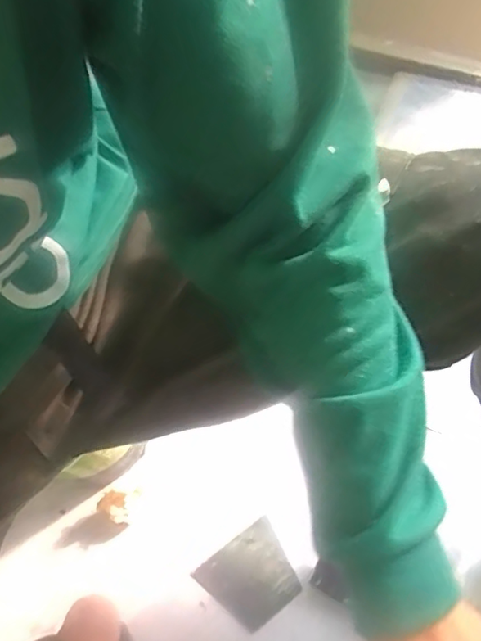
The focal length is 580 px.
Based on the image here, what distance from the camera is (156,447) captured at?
74.2 centimetres

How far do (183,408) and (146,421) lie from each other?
31 mm

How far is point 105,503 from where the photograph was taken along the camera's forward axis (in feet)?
2.277

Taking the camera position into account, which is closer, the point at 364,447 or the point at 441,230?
the point at 364,447

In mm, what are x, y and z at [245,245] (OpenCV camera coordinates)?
(3, -39, 308)

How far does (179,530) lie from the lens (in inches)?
27.29

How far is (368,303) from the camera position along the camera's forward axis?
301 millimetres

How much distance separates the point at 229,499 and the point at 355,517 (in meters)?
0.427

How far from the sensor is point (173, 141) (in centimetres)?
26.8

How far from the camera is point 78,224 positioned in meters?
0.388

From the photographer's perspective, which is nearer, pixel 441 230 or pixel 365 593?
pixel 365 593

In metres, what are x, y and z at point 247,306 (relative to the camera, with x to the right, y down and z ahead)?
(0.004, -0.008, 0.335)

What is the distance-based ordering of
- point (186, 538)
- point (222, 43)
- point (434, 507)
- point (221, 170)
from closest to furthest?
point (222, 43) < point (221, 170) < point (434, 507) < point (186, 538)

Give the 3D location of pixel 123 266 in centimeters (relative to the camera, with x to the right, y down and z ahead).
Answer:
(-8.4, -3.8, 42.5)

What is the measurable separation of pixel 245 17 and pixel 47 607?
64.6 cm

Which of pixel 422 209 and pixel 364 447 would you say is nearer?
pixel 364 447

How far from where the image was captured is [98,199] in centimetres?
41.0

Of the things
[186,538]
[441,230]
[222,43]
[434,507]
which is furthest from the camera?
[186,538]

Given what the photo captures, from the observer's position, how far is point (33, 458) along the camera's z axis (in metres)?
0.425

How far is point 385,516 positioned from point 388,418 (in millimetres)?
50

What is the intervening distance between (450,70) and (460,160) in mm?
701

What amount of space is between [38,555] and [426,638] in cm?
54.2

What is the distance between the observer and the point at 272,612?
2.088ft
